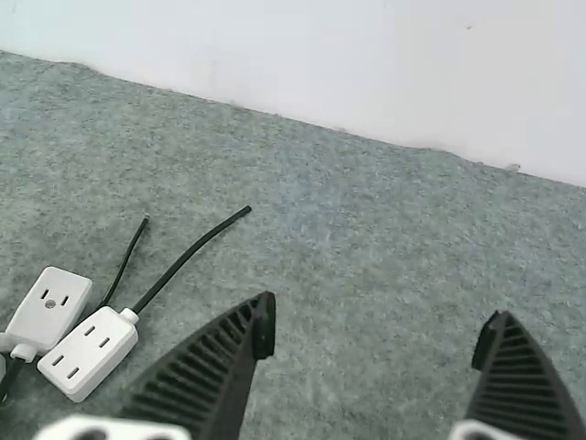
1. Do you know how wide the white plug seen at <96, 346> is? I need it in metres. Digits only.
0.033
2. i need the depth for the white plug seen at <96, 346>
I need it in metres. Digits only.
0.245
